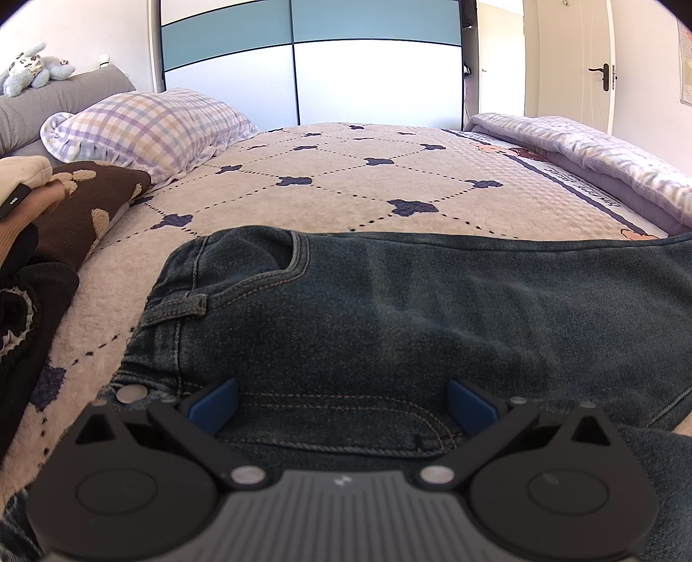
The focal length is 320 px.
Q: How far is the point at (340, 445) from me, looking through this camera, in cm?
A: 11.5
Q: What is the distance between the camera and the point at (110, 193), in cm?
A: 35.3
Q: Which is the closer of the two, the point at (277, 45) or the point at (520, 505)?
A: point at (520, 505)
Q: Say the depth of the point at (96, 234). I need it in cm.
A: 30.0
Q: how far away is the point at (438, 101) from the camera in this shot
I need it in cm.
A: 138.6
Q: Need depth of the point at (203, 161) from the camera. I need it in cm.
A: 69.6
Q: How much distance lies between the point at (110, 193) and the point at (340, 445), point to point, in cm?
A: 46.0
